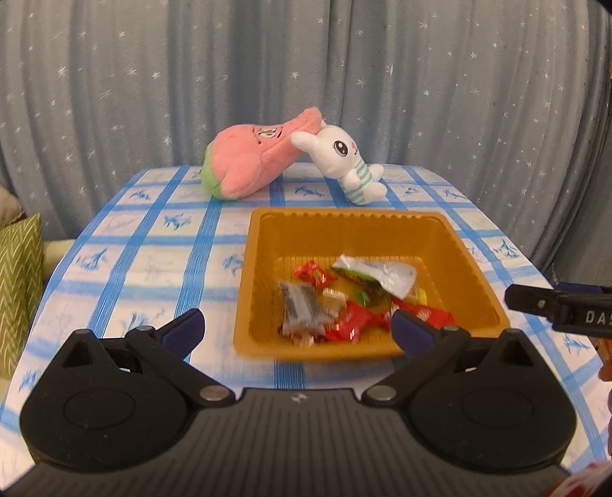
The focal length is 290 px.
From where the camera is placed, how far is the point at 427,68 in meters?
0.621

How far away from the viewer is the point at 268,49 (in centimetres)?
57.4

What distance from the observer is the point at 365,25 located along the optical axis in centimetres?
54.1

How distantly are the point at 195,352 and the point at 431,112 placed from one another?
81.7 centimetres

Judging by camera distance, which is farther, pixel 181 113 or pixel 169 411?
pixel 181 113

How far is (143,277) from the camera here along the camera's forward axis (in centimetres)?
34.2

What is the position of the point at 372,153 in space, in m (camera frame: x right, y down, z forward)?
(0.194, -0.234, 0.713)

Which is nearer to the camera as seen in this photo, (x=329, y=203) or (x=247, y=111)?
(x=329, y=203)

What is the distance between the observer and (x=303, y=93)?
0.592 m

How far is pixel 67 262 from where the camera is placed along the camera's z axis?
343mm

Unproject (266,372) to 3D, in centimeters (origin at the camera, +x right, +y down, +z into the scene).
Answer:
(-3.2, 12.6, 25.5)

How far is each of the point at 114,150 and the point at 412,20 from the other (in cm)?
89.0

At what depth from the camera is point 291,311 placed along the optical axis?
0.276m

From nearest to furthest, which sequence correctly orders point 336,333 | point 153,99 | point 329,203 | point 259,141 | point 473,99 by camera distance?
point 336,333
point 259,141
point 329,203
point 153,99
point 473,99

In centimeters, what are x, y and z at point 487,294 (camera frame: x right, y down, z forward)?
(20.6, 5.7, 25.9)

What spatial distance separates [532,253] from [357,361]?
4.382 feet

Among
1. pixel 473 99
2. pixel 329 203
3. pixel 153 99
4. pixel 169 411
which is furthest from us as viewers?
pixel 473 99

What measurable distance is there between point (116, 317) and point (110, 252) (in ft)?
0.461

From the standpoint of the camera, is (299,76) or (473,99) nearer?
(299,76)

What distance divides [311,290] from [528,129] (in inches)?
40.92

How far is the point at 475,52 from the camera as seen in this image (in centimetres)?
56.2

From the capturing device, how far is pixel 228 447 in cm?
4.3
